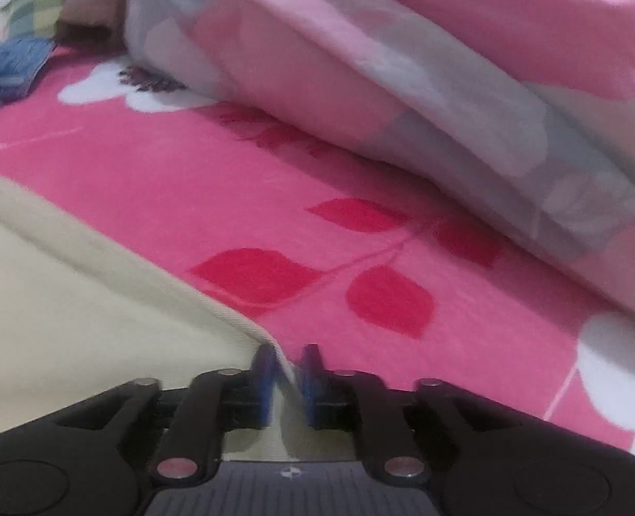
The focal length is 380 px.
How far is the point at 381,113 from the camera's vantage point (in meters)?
0.233

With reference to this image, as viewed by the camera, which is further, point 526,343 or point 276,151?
point 276,151

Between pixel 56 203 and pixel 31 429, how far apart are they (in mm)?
179

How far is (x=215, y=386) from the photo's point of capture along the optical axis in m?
0.090

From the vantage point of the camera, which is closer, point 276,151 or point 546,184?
point 546,184

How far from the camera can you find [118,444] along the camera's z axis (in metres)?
0.059

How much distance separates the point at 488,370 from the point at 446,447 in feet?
0.359

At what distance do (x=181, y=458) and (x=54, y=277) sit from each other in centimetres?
12.0

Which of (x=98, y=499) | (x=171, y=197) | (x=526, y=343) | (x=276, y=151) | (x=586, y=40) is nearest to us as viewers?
(x=98, y=499)

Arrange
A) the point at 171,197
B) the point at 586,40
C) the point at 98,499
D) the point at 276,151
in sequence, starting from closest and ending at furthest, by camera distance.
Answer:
1. the point at 98,499
2. the point at 586,40
3. the point at 171,197
4. the point at 276,151

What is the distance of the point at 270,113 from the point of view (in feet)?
0.995

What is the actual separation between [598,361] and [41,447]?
0.246 metres

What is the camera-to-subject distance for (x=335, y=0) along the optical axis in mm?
199

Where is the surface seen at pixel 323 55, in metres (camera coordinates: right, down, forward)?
(0.006, -0.130, 0.228)

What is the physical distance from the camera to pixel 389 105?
224 mm

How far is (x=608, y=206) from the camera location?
0.557 ft

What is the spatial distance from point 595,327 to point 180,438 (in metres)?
0.235

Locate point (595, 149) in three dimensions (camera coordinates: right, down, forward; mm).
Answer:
(145, -56, 158)

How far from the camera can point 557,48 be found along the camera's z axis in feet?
0.465

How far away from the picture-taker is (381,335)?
169 millimetres

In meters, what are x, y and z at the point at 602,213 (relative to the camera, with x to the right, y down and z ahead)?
(0.160, -0.025, 0.174)

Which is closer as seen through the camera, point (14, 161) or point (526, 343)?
point (526, 343)

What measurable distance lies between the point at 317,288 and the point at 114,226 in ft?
0.367
